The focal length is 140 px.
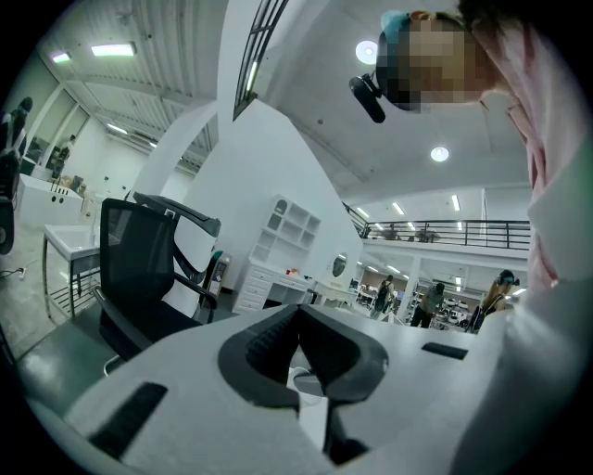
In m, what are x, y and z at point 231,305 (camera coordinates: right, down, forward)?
(-0.924, 1.002, 1.781)

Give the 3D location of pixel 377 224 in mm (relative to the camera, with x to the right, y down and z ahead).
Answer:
(3812, -517, 5939)

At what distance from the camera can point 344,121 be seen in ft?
13.26

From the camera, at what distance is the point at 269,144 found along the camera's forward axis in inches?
90.24

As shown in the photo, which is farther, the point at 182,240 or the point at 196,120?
the point at 196,120

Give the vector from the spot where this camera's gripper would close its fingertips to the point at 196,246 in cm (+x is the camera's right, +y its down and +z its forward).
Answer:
(-67.6, 1.6, 72.0)

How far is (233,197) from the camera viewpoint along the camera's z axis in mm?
2099

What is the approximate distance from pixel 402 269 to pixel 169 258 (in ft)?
24.20

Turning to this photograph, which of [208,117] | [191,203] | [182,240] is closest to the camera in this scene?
[182,240]

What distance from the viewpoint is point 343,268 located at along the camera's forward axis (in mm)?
3184

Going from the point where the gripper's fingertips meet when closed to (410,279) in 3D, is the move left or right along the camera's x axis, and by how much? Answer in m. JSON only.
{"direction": "right", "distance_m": 3.360}

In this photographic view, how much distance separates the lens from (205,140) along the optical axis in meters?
2.45

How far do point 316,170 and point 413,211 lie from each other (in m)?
6.04

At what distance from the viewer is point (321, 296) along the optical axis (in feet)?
8.14

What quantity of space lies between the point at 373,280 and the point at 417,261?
323.0 centimetres

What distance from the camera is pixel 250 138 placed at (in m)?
2.15

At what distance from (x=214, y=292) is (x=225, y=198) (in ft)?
4.60

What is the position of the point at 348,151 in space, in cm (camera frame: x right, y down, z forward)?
(229.8, -364.6, 527.8)

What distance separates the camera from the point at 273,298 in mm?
2486

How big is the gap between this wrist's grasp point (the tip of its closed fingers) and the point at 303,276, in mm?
2629

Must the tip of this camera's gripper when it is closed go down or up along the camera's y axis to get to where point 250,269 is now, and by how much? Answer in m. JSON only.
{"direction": "down", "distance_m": 0.377}

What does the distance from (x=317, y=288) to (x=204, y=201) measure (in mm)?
2587

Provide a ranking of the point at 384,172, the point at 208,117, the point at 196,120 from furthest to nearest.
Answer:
the point at 384,172 → the point at 208,117 → the point at 196,120

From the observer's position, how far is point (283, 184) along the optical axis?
243.1 centimetres

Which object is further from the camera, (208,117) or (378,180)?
(378,180)

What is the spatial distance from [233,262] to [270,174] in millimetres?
1610

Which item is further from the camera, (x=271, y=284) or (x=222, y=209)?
(x=222, y=209)
